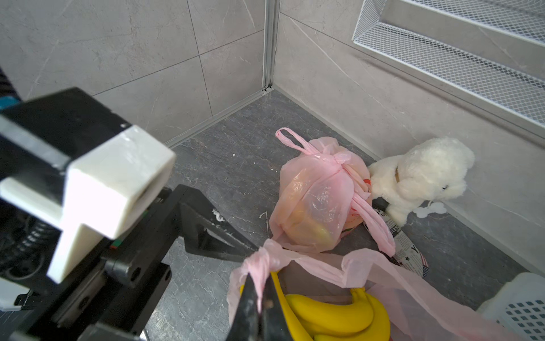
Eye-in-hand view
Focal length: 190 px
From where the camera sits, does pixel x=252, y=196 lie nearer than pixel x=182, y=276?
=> no
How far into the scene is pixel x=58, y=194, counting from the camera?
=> ~0.07 meters
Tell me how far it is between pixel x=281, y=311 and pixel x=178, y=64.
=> ~0.64 meters
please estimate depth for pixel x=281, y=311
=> ~0.07 meters
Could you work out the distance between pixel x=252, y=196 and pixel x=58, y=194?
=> ~0.46 meters
